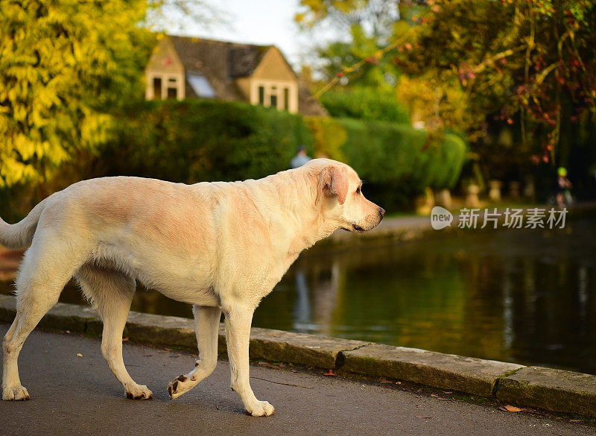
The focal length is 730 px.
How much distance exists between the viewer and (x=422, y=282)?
43.3ft

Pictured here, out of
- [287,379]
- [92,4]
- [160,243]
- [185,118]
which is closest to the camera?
[160,243]

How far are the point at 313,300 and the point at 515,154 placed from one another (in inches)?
1287

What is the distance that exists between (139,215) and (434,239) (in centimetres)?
1857

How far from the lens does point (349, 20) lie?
55781mm

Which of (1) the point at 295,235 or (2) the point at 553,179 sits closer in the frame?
(1) the point at 295,235

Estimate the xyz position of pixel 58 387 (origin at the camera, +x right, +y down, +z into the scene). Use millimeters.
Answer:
(-1679, 1185, 5121)

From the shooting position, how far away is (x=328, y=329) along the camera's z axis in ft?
28.5

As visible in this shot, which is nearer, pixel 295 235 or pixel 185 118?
pixel 295 235

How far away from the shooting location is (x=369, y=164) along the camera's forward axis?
2766cm

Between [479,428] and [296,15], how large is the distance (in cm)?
869

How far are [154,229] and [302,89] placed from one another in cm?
3654

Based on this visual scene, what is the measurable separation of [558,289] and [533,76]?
5766 millimetres

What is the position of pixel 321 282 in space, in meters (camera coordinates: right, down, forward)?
(0.42, 1.15, 13.01)

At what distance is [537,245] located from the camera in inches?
802

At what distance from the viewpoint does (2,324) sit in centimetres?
725

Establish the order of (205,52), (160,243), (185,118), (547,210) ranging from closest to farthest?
(160,243), (185,118), (547,210), (205,52)

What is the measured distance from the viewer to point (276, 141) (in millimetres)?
21172

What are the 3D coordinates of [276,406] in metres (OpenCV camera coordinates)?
(-0.14, 1.23, 4.77)

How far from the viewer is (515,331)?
889 cm

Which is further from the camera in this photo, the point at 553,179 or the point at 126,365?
the point at 553,179

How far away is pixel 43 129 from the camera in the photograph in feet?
46.6

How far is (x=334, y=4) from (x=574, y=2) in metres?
6.68
